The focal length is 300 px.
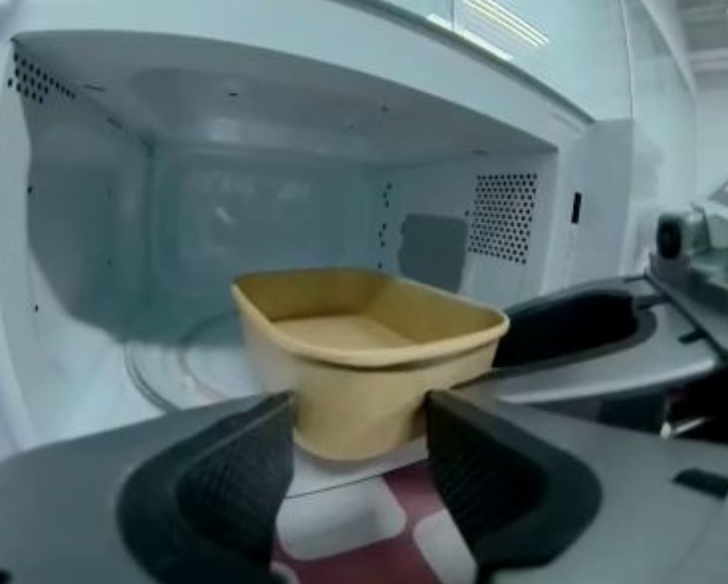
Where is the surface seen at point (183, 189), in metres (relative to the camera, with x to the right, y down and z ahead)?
(-0.210, -0.114, 0.299)

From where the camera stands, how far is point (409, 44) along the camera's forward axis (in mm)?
101

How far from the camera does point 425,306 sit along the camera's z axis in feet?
0.54

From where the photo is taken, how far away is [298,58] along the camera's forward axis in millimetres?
89

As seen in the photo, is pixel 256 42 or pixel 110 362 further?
pixel 110 362

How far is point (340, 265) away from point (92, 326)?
0.985ft

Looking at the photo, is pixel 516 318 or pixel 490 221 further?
pixel 490 221

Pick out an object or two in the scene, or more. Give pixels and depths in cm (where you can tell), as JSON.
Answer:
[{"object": "glass turntable", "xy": [179, 348]}, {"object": "container", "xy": [369, 340], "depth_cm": 17.0}]

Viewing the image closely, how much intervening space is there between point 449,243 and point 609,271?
136 mm

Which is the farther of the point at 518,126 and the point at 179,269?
the point at 179,269

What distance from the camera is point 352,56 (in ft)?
0.31

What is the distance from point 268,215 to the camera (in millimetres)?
354

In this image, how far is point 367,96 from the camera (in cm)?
12.4

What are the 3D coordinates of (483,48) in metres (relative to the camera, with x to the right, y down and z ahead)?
(0.060, -0.118, 0.112)

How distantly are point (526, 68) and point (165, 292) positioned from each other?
0.40 metres

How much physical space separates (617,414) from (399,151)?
0.862 ft

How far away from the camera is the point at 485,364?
110 mm

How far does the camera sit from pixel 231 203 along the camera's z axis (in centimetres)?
33.0
